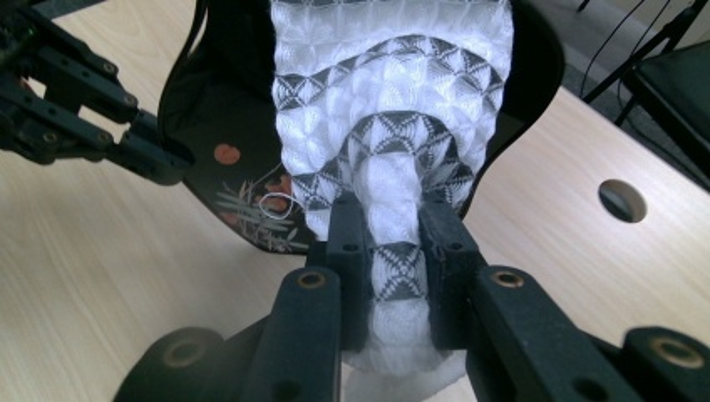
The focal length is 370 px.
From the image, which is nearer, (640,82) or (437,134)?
(437,134)

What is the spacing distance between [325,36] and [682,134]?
1.02 meters

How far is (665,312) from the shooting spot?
1.031 ft

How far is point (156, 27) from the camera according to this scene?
0.41 meters

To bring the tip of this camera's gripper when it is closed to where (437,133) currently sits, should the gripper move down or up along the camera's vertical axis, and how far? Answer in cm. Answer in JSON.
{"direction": "up", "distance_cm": 2.4}

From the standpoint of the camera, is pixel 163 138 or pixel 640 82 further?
pixel 640 82

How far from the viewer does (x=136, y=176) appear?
1.061 ft

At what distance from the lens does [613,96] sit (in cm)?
132.3

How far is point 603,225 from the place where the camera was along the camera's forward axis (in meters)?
0.35

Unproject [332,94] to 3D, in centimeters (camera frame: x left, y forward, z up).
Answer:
(0.6, 10.2, 3.0)

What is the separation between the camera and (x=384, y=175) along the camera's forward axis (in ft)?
0.29

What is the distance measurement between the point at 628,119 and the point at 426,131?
1.55 m

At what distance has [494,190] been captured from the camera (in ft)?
1.16

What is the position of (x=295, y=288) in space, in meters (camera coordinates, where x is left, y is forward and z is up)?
(0.011, 0.067, -0.016)

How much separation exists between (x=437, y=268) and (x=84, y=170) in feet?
1.18

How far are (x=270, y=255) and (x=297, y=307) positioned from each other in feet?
0.82

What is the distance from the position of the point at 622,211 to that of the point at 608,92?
125.4 cm

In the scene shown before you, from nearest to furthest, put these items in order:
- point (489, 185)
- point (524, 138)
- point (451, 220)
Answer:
point (451, 220)
point (489, 185)
point (524, 138)

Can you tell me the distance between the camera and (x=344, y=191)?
0.10m

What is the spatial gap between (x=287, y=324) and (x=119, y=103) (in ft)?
0.66

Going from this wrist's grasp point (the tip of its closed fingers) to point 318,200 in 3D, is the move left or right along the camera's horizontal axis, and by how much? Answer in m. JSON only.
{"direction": "left", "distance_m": 0.019}

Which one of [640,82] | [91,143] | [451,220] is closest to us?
[451,220]

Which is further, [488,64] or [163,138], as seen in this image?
[163,138]

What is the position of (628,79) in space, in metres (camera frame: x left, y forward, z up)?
(-0.667, 0.877, 0.294)

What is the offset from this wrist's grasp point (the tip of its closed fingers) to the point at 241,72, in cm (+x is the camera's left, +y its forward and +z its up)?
(6.2, 6.1, 6.7)

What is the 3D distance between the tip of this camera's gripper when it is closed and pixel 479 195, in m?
0.26

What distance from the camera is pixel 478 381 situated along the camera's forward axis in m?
0.07
